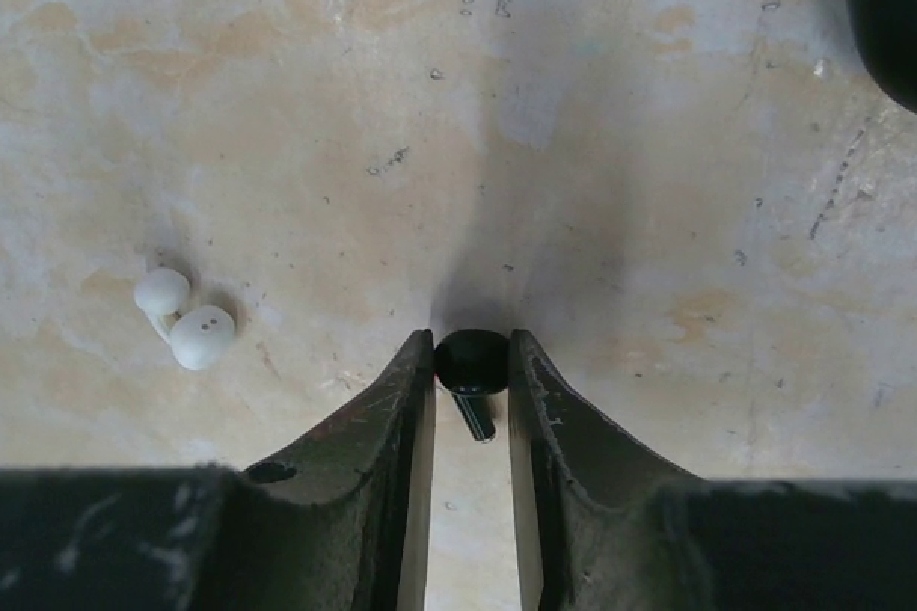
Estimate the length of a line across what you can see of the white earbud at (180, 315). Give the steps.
True span: about 2.7 cm
Edge pixels: (144, 279), (220, 355)
Span in pixels = sqrt((220 - 144)^2 + (355 - 279)^2) = 107 px
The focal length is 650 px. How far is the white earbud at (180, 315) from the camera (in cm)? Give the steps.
Depth = focal length * true span / span in pixels = 650 * 2.7 / 107 = 16.4 cm
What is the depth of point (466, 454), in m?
0.170
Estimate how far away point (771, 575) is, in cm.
3.1
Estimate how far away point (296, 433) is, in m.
0.183
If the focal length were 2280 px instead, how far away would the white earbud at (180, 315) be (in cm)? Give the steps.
Depth = focal length * true span / span in pixels = 2280 * 2.7 / 107 = 57.5 cm
